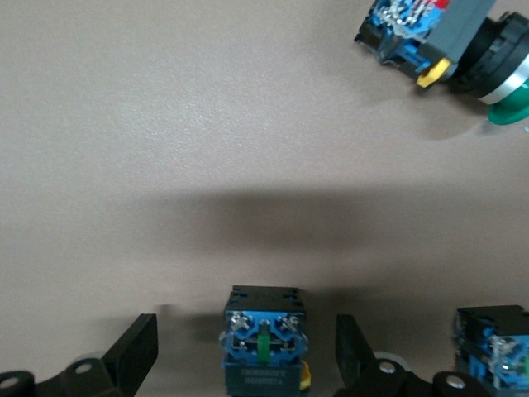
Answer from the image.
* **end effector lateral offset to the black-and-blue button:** Right: 0.9cm
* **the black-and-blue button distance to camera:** 13.4cm
